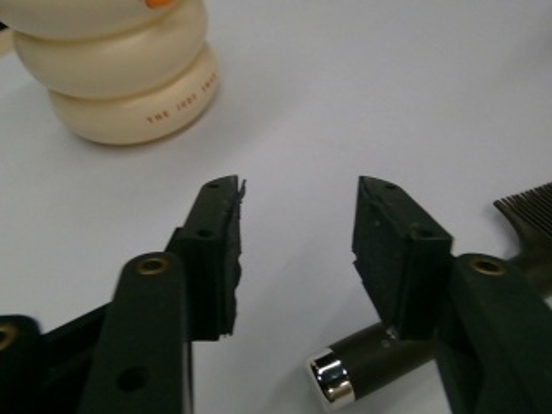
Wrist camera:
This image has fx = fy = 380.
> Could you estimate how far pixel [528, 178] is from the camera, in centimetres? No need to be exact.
19 cm
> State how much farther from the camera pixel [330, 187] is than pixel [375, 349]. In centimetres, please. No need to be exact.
7 cm
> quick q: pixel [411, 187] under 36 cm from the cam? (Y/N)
Y
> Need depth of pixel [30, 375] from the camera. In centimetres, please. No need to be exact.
6 cm
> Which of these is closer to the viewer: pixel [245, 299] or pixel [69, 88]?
Pixel [245, 299]
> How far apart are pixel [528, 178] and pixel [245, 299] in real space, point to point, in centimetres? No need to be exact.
15 cm
